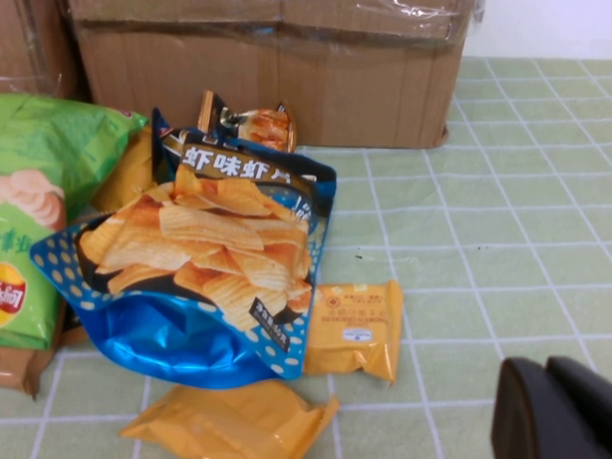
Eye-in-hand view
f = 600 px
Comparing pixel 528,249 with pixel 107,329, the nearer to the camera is pixel 107,329.
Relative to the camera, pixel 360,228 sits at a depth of 42.0 cm.
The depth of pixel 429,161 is 48.6 cm.
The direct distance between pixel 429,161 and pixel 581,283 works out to 15.4 cm.
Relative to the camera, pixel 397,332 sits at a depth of 32.9 cm.
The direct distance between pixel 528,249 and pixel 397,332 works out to 13.3 cm.
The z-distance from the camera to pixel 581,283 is 38.4 cm.
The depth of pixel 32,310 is 29.5 cm.
